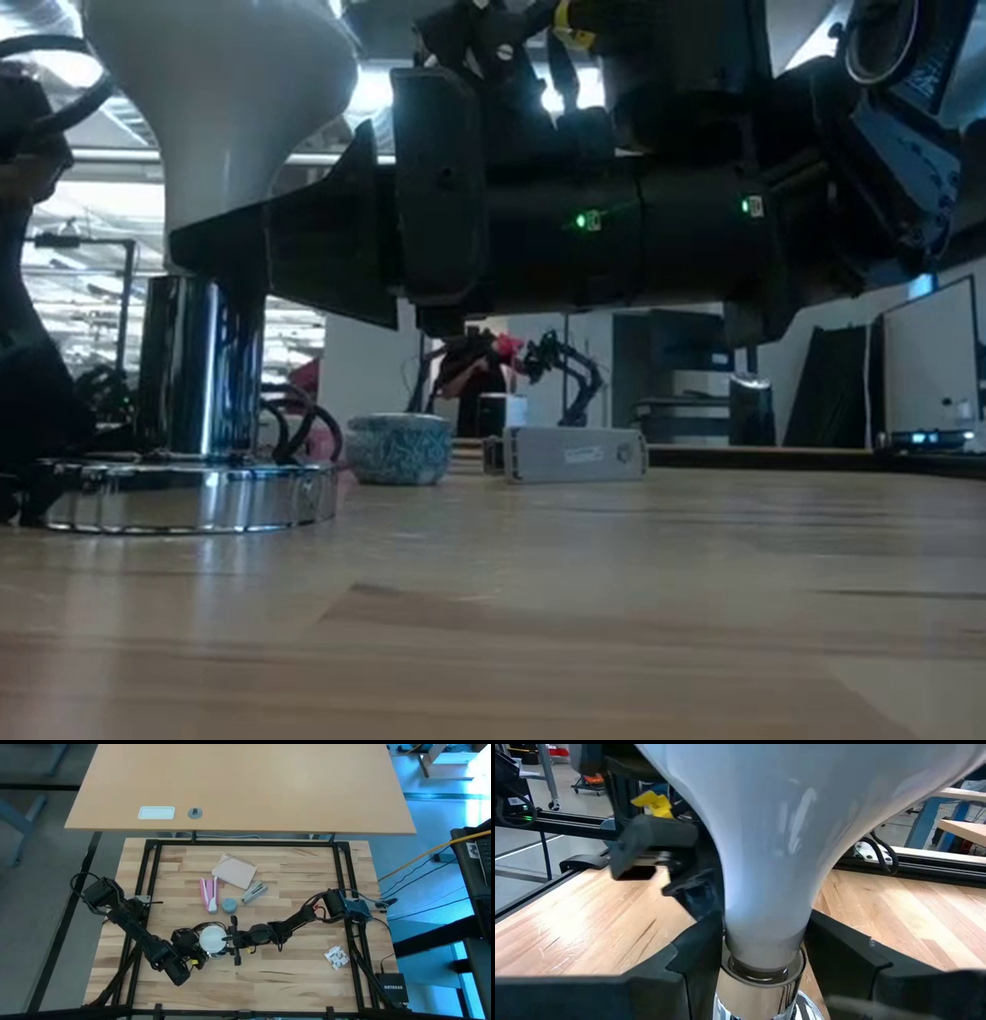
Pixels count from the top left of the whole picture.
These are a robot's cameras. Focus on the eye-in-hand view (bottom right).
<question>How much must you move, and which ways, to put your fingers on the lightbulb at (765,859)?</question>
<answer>Left by 0.2 inches; up by 1.5 inches; back by 1.1 inches</answer>
